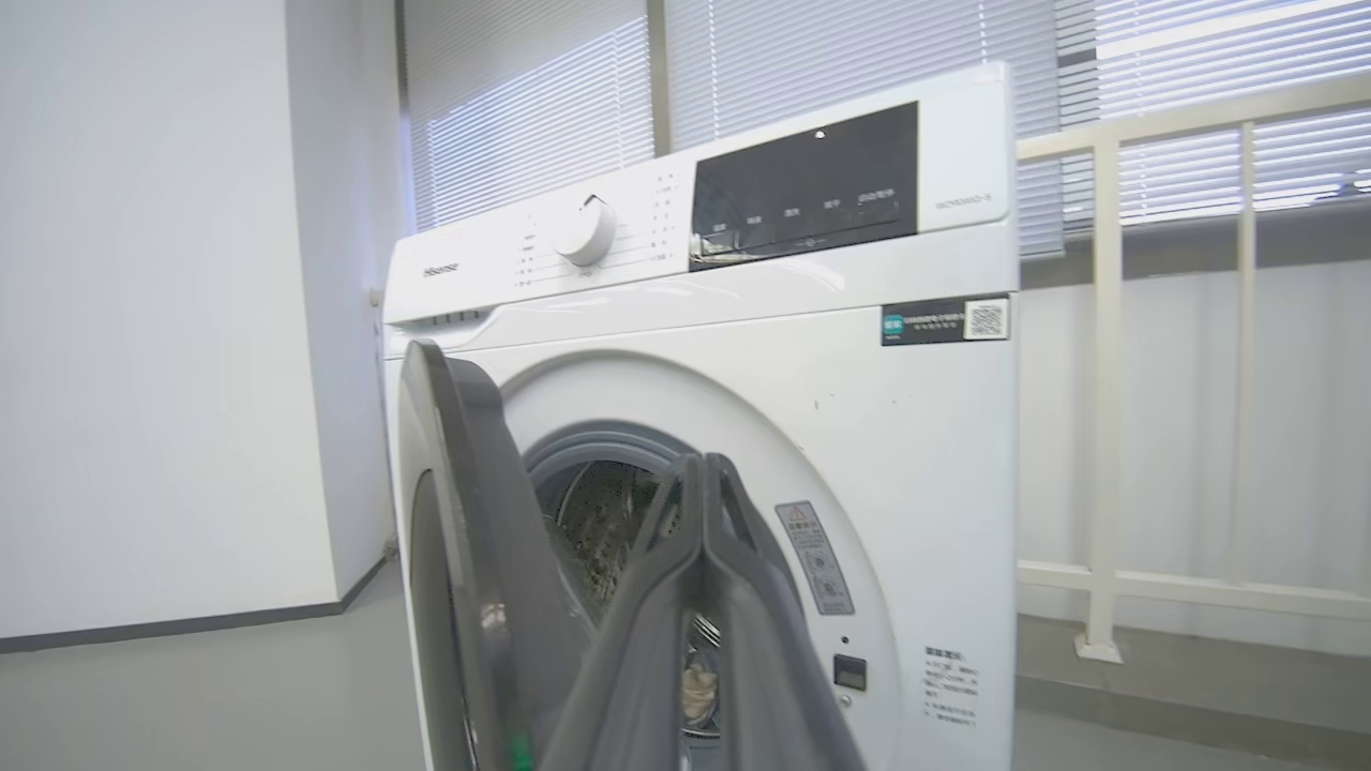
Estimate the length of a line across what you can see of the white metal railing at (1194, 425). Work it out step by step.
Actual span ≈ 81.6 cm
Edges: (1194, 105), (1194, 602)
Span in pixels = 602 - 105 = 497 px
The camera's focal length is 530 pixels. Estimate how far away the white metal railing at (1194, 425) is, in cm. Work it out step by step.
Depth = focal length × actual span / span in pixels = 530 × 81.6 / 497 = 87.0 cm
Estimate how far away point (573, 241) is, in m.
0.34
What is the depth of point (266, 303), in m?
1.35
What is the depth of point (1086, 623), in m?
0.94
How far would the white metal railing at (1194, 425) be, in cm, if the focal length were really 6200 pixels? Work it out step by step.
Depth = focal length × actual span / span in pixels = 6200 × 81.6 / 497 = 1017.9 cm
